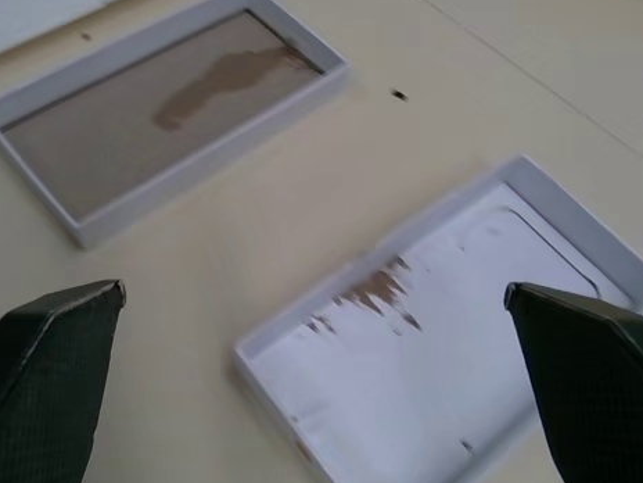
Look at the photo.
Find the depth of the point at <613, 256>. Give it in m. No need to be exact.
0.30 m
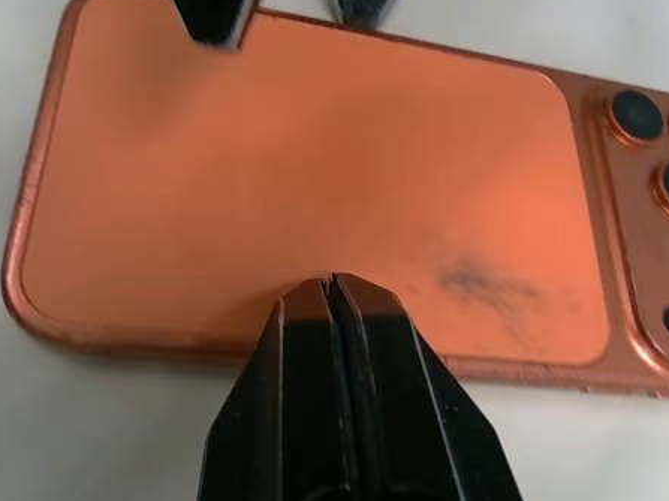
Find the depth of the point at <243, 11>. Give it in m. No need to be exact.
0.08 m
